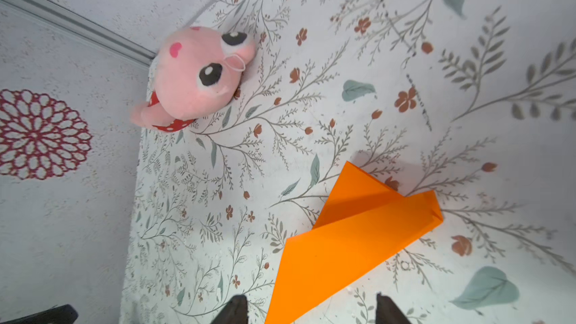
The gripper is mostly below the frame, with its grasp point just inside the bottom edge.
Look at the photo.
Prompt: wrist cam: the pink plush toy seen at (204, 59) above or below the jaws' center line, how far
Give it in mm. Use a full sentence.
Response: In the gripper frame, the vertical correction needed to align with the pink plush toy seen at (204, 59) is 86mm up.

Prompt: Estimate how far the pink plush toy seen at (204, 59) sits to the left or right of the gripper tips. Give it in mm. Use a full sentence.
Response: Seen from the wrist camera, the pink plush toy seen at (204, 59) is offset from the fingertips by 116mm left.

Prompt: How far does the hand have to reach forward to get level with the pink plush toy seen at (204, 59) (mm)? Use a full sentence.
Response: Along where the gripper points, the separation between its tips and the pink plush toy seen at (204, 59) is 221mm.

